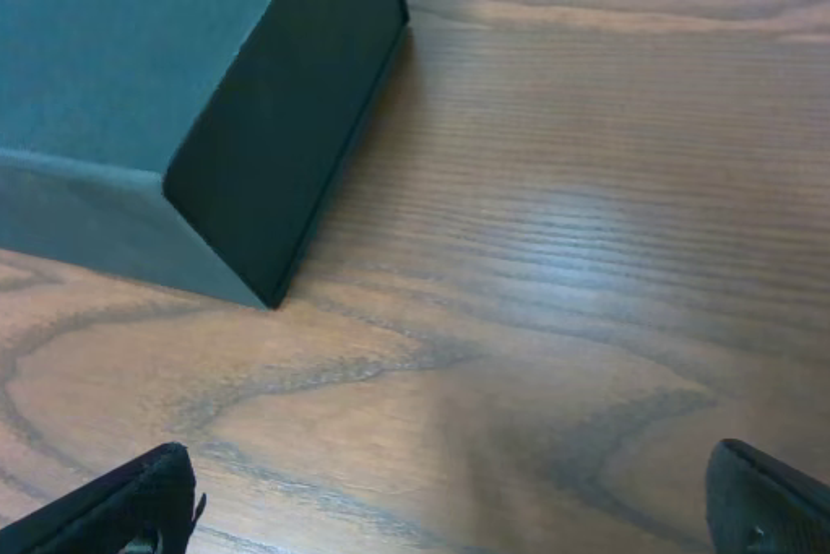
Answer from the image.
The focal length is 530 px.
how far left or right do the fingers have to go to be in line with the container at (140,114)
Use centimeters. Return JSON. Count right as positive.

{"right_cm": -9.1}

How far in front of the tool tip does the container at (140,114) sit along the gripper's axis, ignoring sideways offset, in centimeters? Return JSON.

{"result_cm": 9.1}

